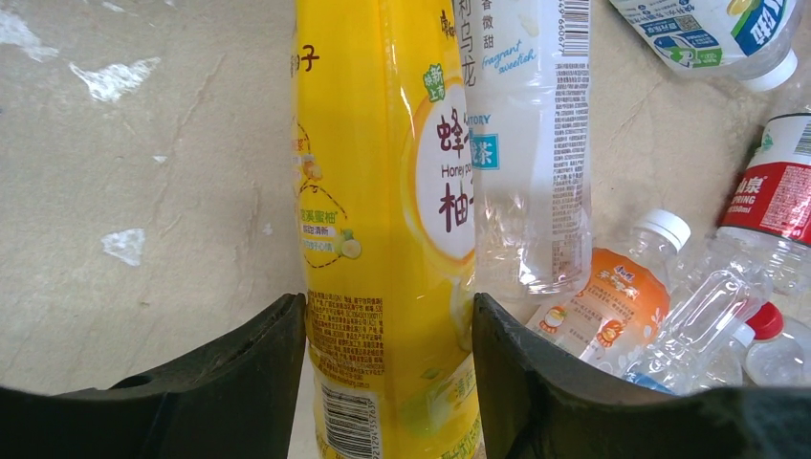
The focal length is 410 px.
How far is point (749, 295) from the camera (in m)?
0.269
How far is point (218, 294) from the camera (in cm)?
20.2
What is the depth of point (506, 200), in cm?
19.3
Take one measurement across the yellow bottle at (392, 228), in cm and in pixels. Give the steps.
Physical size ≈ 5.5 cm
Edges: (299, 234), (473, 224)
Size in the image = √((473 − 299)² + (234 − 224)²) = 174 px
